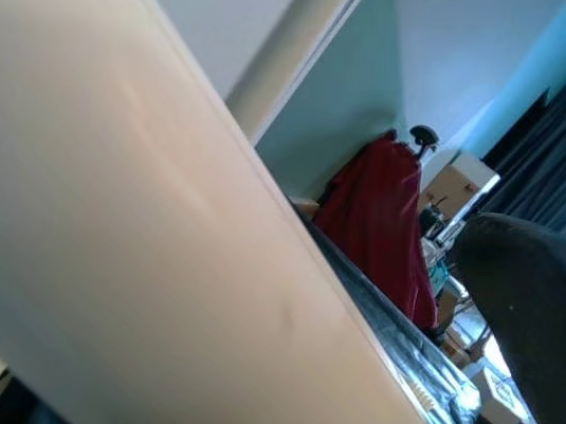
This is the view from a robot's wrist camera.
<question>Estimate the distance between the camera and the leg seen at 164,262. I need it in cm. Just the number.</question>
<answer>5.7</answer>
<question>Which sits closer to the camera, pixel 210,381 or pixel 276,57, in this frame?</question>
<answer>pixel 210,381</answer>
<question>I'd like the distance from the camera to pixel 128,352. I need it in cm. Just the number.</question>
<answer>6.3</answer>
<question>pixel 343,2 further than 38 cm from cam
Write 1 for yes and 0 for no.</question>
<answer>0</answer>
